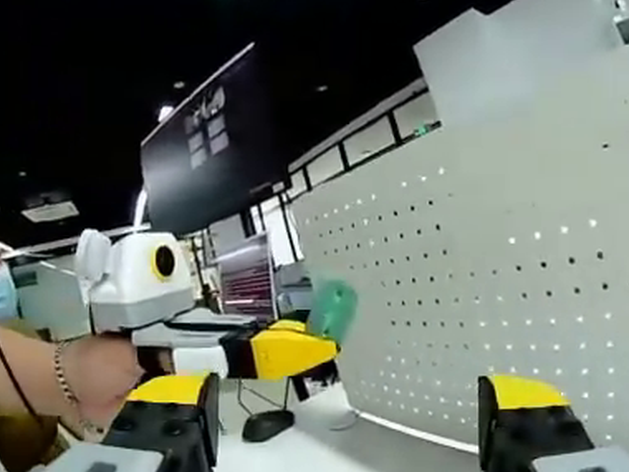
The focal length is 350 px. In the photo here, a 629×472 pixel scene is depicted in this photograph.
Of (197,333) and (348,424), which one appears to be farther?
(348,424)

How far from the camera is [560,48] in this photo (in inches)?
73.21

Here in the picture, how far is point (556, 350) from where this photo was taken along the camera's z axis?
0.796 ft

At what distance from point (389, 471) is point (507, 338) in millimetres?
228

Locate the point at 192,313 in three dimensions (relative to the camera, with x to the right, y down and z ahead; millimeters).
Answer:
(-96, 62, 260)

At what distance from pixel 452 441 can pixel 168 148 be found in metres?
0.980

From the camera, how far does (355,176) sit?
419 millimetres

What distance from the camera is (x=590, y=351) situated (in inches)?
8.45

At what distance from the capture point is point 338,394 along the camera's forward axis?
64.2 centimetres

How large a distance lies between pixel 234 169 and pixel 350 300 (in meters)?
0.627

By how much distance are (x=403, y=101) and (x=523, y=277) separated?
389.3 cm

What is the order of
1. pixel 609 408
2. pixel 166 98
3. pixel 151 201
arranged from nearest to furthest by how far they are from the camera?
1. pixel 609 408
2. pixel 151 201
3. pixel 166 98

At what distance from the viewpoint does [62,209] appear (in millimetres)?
4467

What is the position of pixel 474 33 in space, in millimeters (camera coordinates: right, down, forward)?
(1308, -1674, 2339)

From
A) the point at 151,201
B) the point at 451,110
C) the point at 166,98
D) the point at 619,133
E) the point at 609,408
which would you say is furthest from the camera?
the point at 166,98

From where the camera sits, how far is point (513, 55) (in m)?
2.190

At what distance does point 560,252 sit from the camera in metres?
0.230

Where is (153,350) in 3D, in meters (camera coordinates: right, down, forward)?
(-0.105, 0.075, 0.202)

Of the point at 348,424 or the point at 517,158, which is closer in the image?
the point at 517,158

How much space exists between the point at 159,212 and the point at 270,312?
1.598 ft

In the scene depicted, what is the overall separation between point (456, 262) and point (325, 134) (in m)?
4.577

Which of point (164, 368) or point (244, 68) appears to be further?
point (244, 68)

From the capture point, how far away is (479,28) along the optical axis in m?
2.297
